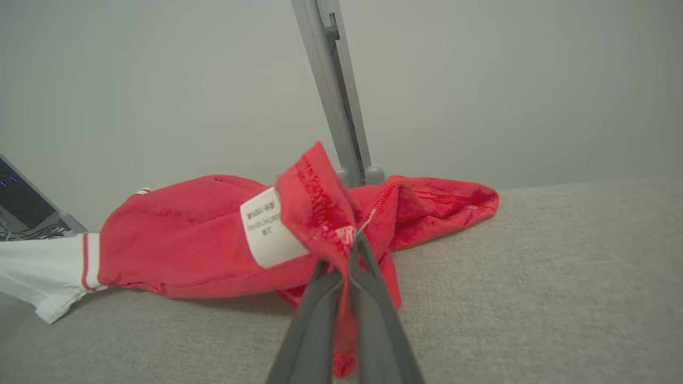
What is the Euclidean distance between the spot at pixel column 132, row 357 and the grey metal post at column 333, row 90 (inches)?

18.2

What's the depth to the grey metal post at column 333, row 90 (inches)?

18.8

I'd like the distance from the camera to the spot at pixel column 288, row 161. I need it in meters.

0.587

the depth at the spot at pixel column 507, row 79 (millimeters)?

398

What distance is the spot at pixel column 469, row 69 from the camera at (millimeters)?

401

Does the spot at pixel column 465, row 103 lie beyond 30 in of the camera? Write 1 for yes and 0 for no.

0

